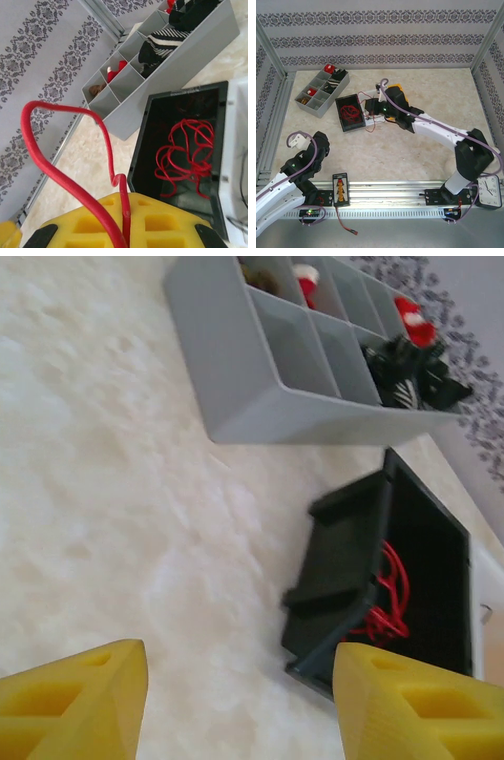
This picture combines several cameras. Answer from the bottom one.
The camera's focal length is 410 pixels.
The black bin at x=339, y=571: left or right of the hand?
Right
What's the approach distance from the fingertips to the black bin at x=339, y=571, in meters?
0.166 m
